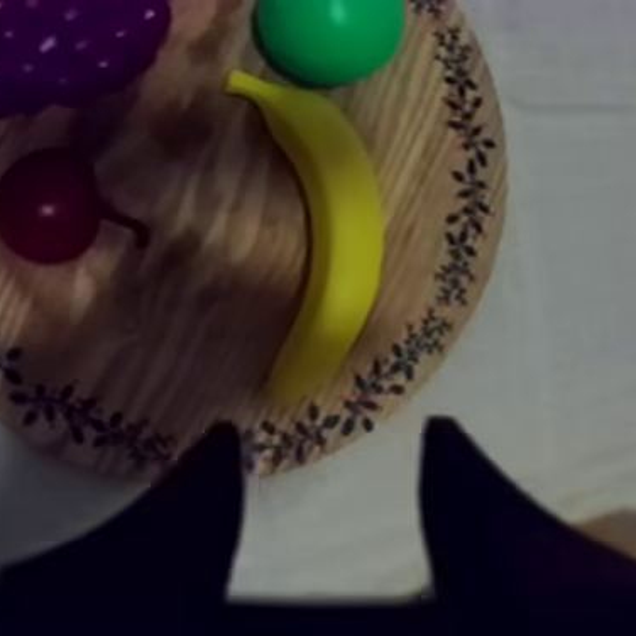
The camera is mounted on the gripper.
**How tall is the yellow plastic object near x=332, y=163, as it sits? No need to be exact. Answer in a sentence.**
As it sits, the yellow plastic object near x=332, y=163 is 36 mm tall.

